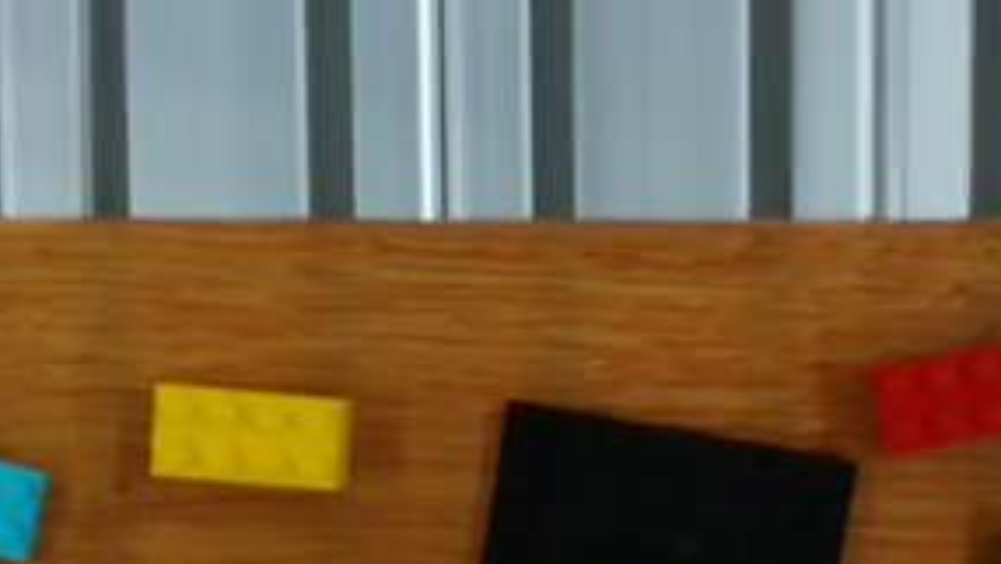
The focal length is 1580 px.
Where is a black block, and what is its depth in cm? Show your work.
Pixel: (673, 516)
Edges: (496, 486), (841, 546)
Apparent span = sqrt((841 - 496)^2 + (546 - 486)^2) = 350 px
True span ≈ 6.3 cm
Depth = focal length * true span / apparent span = 1580 * 6.3 / 350 = 28.4 cm
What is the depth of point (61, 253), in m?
0.28
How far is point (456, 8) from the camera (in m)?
0.28
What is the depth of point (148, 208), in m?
0.28
